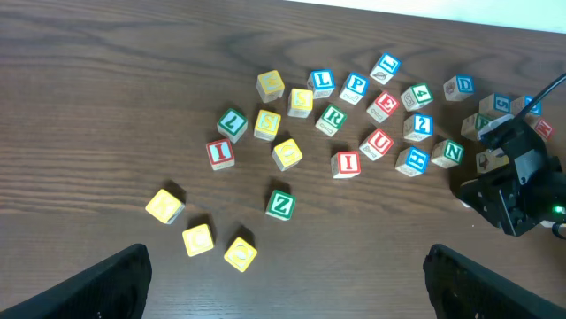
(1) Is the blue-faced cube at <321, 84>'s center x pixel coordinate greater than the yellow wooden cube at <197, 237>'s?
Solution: Yes.
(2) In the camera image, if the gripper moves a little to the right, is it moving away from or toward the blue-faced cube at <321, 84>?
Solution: Toward.
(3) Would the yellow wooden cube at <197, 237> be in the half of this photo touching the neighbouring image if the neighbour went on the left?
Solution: Yes.
